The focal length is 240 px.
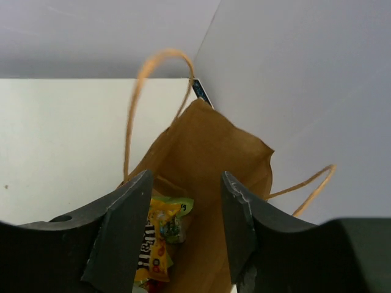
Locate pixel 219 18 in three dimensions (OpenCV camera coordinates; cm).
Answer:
(6.1, -34.1, 61.3)

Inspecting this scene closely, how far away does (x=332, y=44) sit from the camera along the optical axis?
402 mm

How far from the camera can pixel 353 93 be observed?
38.8cm

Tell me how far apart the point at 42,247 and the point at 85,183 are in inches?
17.39

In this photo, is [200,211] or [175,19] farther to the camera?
[175,19]

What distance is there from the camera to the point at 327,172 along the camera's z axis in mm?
448

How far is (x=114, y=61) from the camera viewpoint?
62.5 cm

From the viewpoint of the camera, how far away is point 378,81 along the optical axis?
1.171ft

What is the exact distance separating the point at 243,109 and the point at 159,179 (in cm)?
29.4

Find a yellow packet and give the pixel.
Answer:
(156, 241)

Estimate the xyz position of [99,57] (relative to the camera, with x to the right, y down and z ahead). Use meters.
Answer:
(-0.243, -0.232, 0.599)

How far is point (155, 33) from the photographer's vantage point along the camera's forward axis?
1.975 ft

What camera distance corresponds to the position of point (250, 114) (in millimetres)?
595

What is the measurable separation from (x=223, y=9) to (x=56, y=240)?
2.186 ft

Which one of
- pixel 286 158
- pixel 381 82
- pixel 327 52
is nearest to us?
pixel 381 82

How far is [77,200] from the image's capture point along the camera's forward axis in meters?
0.429

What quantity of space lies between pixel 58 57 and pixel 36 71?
6.3 cm

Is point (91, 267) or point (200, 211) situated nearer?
point (91, 267)
